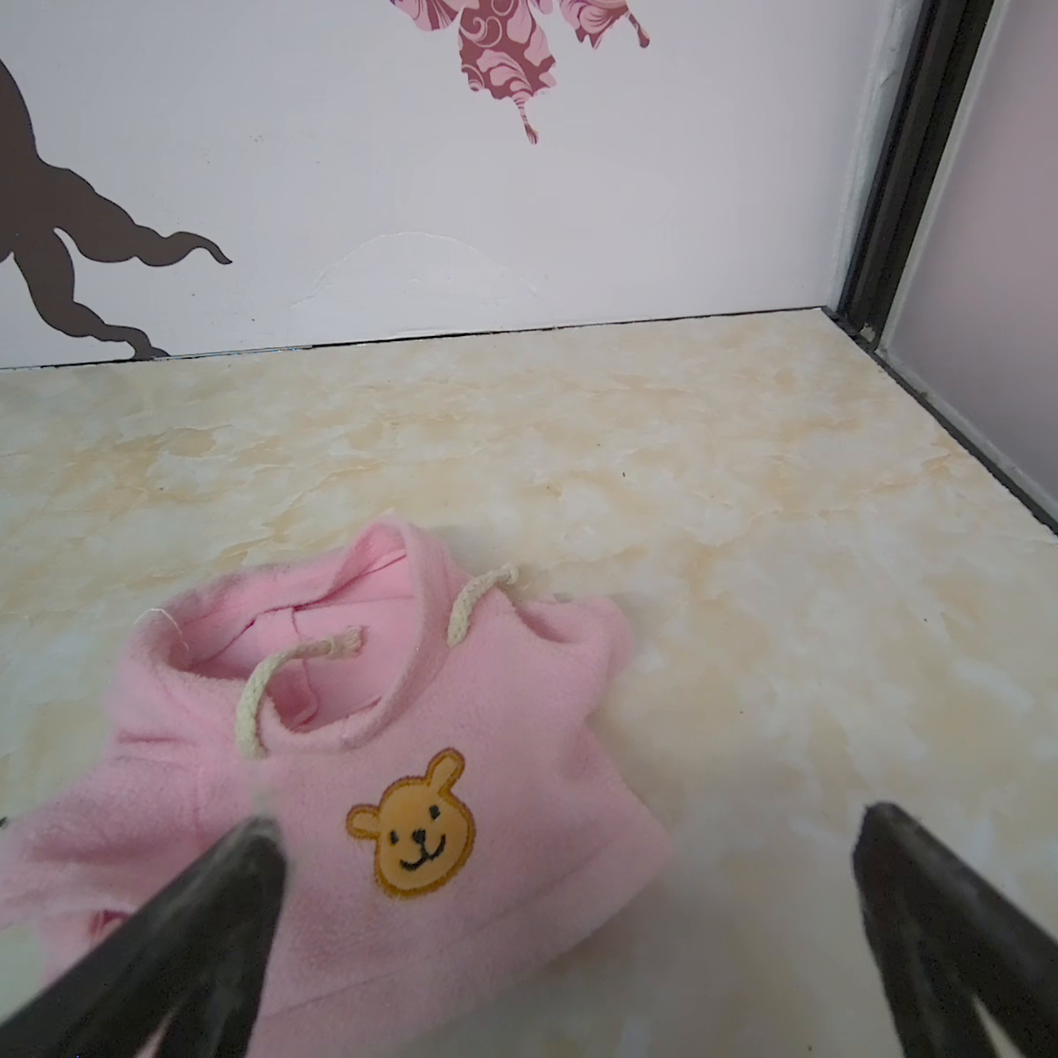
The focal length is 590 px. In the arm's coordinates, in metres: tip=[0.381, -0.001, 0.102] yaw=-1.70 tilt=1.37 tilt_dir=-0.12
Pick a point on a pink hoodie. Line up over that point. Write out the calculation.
Pink hoodie: pixel (535, 697)
Going straight down, the gripper lands at: (572, 1020)
Error right in the picture ≈ -0.012 m
Error up in the picture ≈ 0.083 m
Picture right, in the arm's axes = (cos(yaw), sin(yaw)) = (cos(-1.70), sin(-1.70)) = (-0.129, -0.992)
Picture up, in the arm's axes = (-sin(yaw), cos(yaw)) = (0.992, -0.129)
Move = error right · picture right + error up · picture up = -0.012 · (-0.129, -0.992) + 0.083 · (0.992, -0.129) = (0.084, 0.001) m
Goal = tip + move = (0.381, -0.001) + (0.084, 0.001) = (0.465, 0.000) m
Length of the move = √(0.084² + 0.001²) = 0.084 m
Lined up before the move (within 0.02 m)? 0.084 ≥ 0.02, so no
